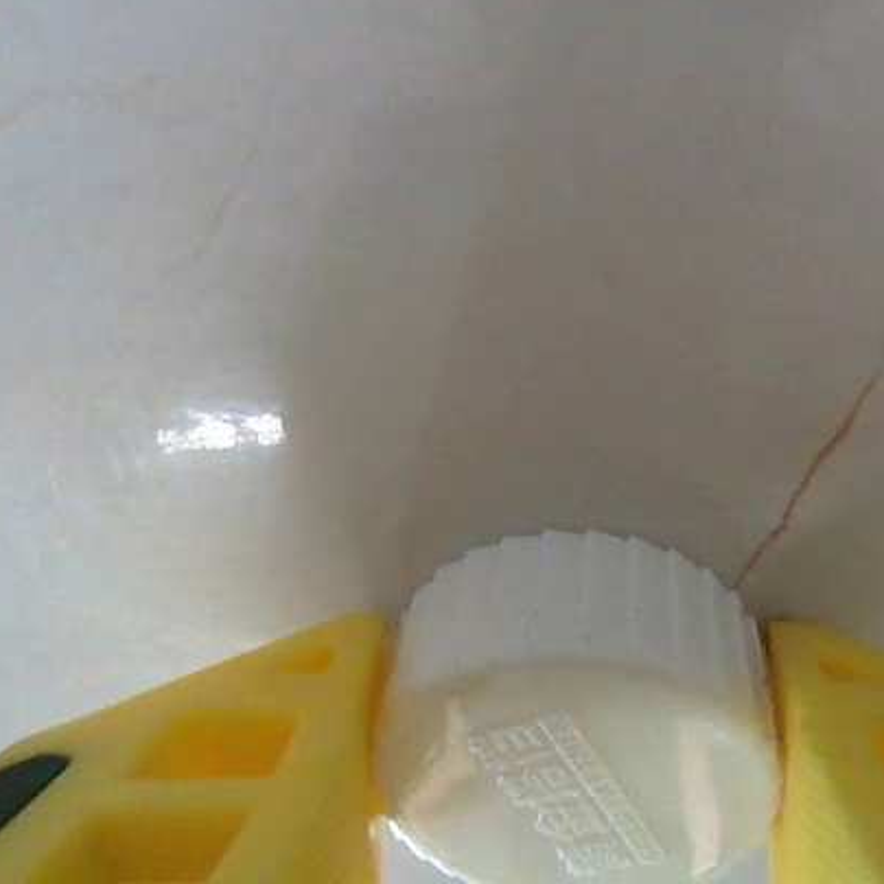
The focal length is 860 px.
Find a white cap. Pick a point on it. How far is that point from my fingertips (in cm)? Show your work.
Where the fingertips would meet: at (580, 666), depth ≈ 9.4 cm
White cap: at (583, 710), depth ≈ 7.4 cm
Forward = object depth - fingertip depth = 7.4 - 9.4 = -2.0 cm
Right of the fingertips ≈ 0.0 cm
Down from the fingertips ≈ -0.3 cm
Straight-line distance = √(forward² + right² + down²) = √((-2.0)² + 0.0² + (-0.3)²) = 2.0 cm
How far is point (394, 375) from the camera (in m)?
0.077
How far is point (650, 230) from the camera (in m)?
0.068
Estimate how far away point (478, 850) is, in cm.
8.5
